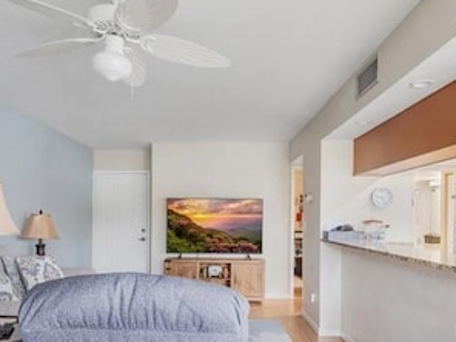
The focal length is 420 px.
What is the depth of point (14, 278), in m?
3.661
